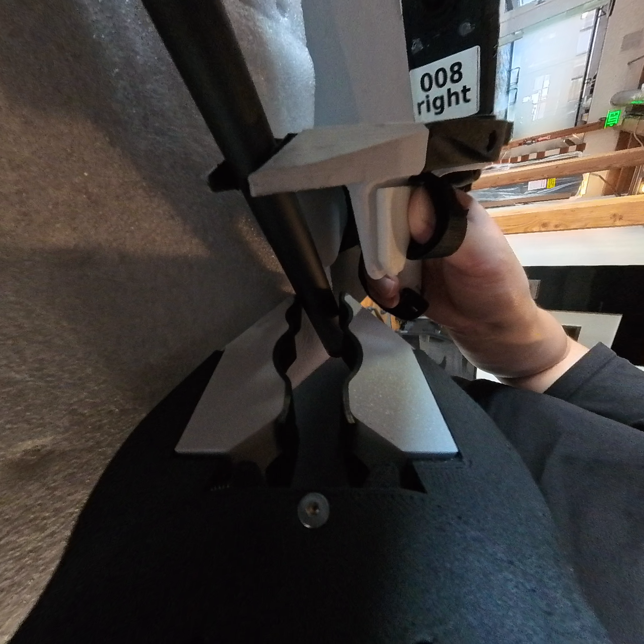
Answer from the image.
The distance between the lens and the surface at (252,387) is 8.0cm.
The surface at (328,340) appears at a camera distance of 14.7cm.
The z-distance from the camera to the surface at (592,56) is 457.0cm.
